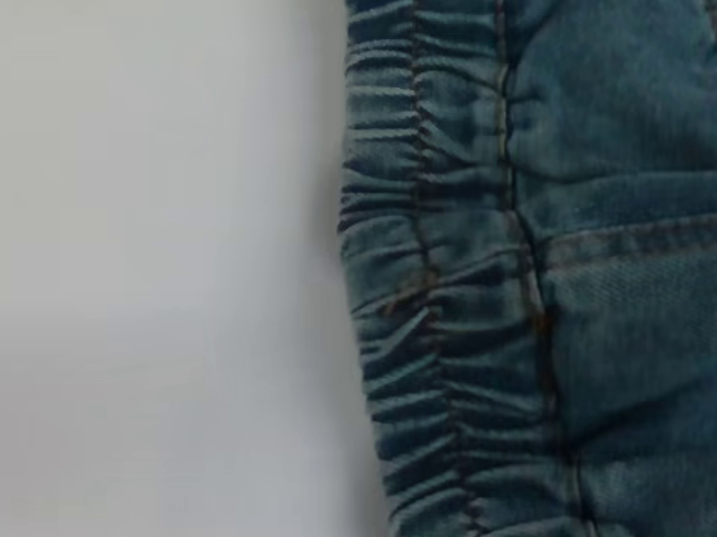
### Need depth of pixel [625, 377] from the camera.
Somewhere near 218 millimetres.

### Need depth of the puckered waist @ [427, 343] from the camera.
Somewhere near 226 millimetres.

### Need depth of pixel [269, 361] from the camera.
Somewhere near 240 millimetres.

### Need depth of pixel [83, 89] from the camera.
Somewhere near 272 millimetres.

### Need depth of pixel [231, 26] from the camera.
Somewhere near 276 millimetres.

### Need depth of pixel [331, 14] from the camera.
Somewhere near 276 millimetres.

